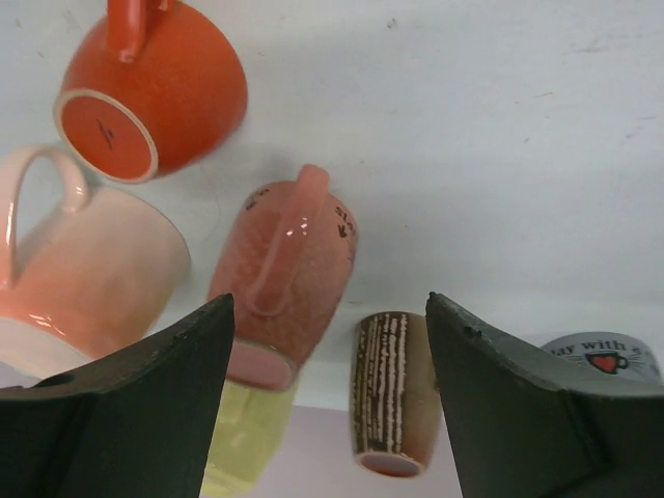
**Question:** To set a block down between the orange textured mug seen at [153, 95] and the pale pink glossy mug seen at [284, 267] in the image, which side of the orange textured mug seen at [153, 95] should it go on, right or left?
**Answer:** right

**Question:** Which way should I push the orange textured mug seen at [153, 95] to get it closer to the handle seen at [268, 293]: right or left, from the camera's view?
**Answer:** right

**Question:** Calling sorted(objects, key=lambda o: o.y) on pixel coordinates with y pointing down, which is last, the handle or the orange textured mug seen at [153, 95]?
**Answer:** the handle

